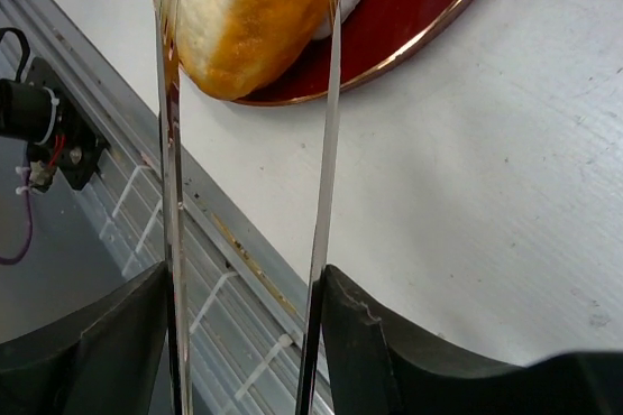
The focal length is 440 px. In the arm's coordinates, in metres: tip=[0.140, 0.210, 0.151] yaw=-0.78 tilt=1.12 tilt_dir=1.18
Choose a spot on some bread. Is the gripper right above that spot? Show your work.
Bread: at (253, 3)
Where the gripper would land: (400, 270)
Gap right in the image ≈ -0.040 m
Gap up in the image ≈ 0.137 m
Image right, in the arm's axes = (cos(yaw), sin(yaw)) = (cos(-0.78), sin(-0.78)) = (0.711, -0.703)
Image up, in the arm's axes = (-sin(yaw), cos(yaw)) = (0.703, 0.711)
Move = gap right × image right + gap up × image up = -0.040 × (0.711, -0.703) + 0.137 × (0.703, 0.711) = (0.068, 0.126) m
Target = tip + move = (0.140, 0.210) + (0.068, 0.126) = (0.208, 0.336) m
Distance to move = √(0.068² + 0.126²) = 0.143 m
Lined up (within 0.02 m)? 0.143 ≥ 0.02, so no
